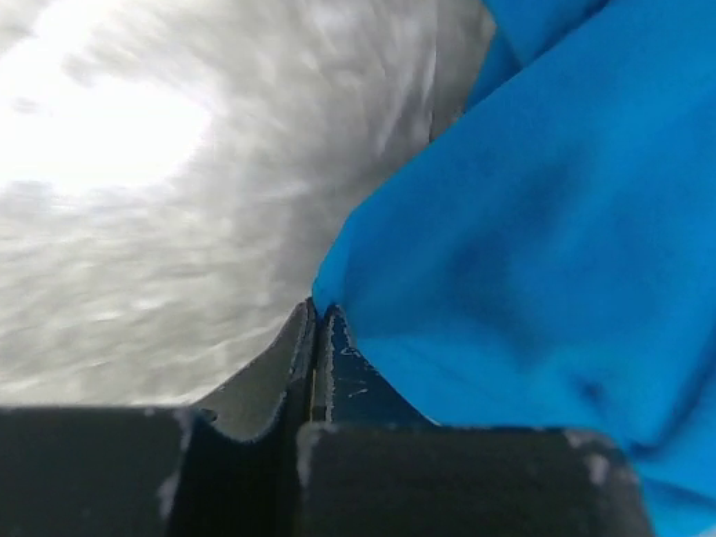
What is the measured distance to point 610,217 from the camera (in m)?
0.147

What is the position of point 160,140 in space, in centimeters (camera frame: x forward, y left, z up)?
(13.6, 5.1, 3.3)

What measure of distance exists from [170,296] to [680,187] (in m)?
0.146

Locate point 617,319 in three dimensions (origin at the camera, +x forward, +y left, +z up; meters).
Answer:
(0.157, -0.074, -0.015)

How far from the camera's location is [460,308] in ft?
0.515

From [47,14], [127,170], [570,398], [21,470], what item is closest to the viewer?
[21,470]

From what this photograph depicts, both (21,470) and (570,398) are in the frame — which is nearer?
(21,470)

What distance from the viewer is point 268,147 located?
0.140 meters

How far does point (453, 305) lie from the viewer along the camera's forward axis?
0.157 metres

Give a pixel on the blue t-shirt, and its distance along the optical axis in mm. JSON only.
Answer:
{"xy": [566, 221], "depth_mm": 146}

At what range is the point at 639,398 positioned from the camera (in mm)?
166

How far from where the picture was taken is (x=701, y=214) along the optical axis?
146mm

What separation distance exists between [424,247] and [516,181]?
0.030 meters

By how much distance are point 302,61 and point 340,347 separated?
70 millimetres

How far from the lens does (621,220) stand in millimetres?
147

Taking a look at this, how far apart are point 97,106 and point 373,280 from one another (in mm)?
85

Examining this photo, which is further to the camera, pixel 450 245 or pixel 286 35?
pixel 450 245

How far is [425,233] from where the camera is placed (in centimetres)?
14.9
